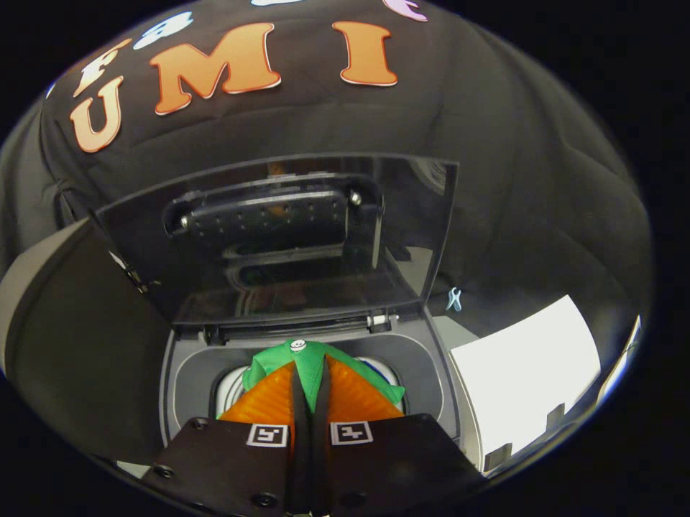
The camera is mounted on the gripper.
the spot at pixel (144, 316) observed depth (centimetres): 25.6
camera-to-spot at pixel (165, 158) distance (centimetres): 50.8
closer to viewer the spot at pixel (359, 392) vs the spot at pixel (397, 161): spot at pixel (359, 392)
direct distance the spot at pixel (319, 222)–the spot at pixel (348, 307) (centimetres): 14.7
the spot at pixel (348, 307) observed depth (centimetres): 30.7
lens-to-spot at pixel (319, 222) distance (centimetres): 21.9
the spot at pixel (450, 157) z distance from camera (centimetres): 67.0
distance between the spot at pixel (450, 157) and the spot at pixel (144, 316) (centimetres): 93.0
